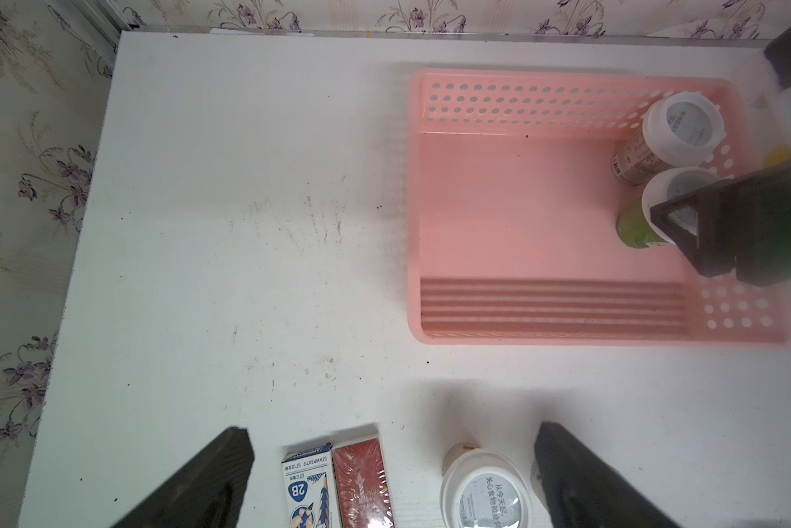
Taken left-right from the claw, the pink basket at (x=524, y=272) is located 14.9 cm right.
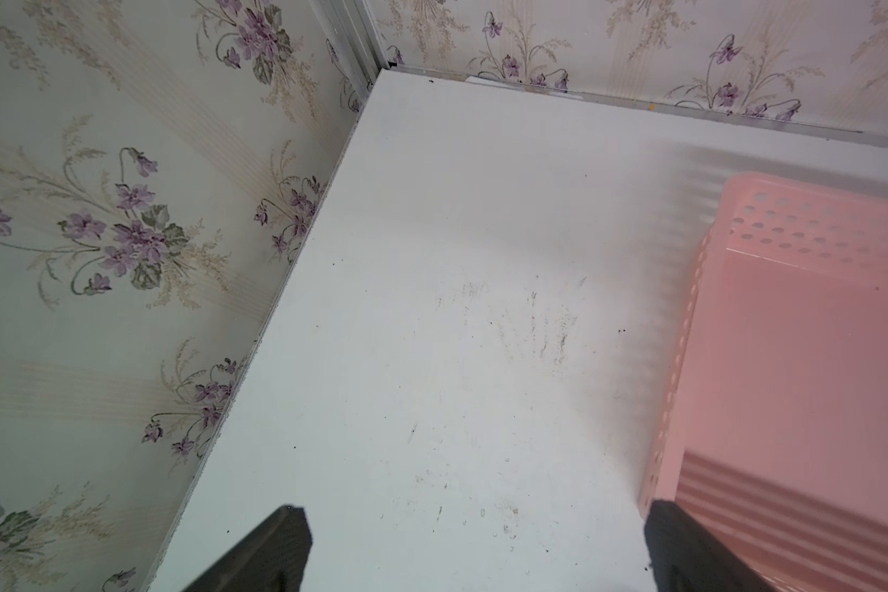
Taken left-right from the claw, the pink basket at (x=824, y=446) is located 26.7 cm right.
